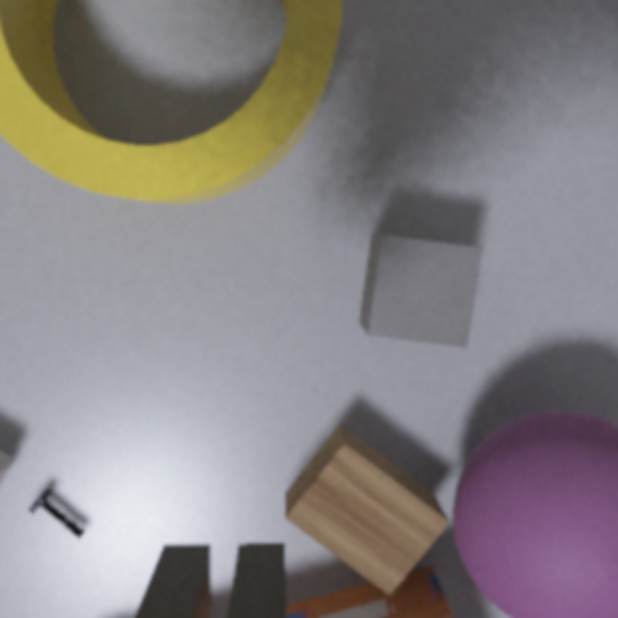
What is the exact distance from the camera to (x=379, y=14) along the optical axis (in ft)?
0.806

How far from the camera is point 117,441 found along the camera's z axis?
0.259 meters

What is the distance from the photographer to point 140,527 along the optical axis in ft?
0.863

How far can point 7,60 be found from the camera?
0.650ft

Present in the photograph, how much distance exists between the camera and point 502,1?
24.6cm

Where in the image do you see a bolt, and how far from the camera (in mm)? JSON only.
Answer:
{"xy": [55, 514], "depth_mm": 255}

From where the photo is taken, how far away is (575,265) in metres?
0.257

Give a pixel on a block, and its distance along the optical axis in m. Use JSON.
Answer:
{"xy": [363, 509], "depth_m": 0.239}

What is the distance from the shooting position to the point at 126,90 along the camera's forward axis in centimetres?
24.6

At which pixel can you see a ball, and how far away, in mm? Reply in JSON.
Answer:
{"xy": [568, 525], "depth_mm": 200}
